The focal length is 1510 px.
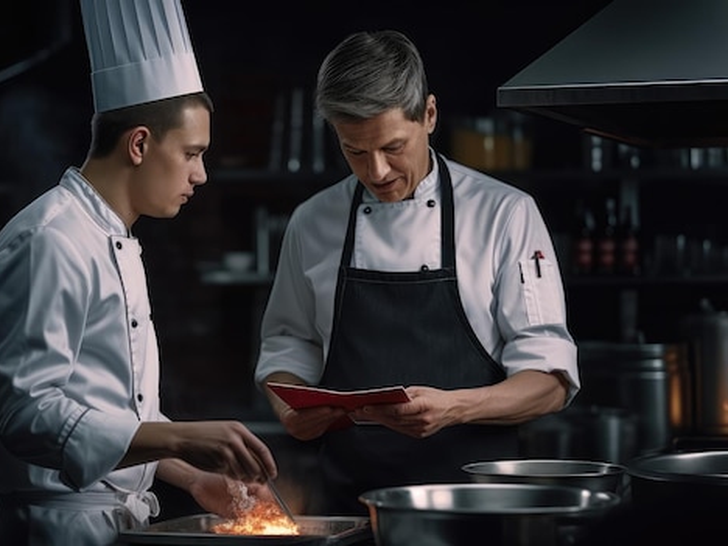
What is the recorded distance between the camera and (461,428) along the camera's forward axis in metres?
2.93

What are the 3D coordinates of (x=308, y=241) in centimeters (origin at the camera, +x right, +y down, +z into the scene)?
(-11, -6, 310)

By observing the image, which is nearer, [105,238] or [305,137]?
[105,238]

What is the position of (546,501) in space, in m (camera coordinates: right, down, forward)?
(0.25, 0.31, 2.07)

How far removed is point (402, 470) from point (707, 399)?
2.55 metres

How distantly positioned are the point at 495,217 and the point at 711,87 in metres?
0.57

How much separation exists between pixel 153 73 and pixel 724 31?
1.03 metres

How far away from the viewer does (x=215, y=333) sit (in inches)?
230

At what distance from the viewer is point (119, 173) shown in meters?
2.39

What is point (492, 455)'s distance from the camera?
2.94 m

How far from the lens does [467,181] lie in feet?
10.2

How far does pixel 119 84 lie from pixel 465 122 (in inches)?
123

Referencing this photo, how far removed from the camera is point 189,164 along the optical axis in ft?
7.94

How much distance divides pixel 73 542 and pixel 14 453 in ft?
0.59

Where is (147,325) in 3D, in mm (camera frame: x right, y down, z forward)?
(-344, 84, 2382)

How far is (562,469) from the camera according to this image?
234 cm

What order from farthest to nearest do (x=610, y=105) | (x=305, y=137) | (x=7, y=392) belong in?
(x=305, y=137) → (x=610, y=105) → (x=7, y=392)

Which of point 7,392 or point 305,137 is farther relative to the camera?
point 305,137

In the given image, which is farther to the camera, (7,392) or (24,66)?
(24,66)

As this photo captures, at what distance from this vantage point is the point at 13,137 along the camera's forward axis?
5.75 m

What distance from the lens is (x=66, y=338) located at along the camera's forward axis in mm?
2174

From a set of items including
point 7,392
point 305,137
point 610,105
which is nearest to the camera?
point 7,392

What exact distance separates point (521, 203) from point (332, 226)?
0.39 meters
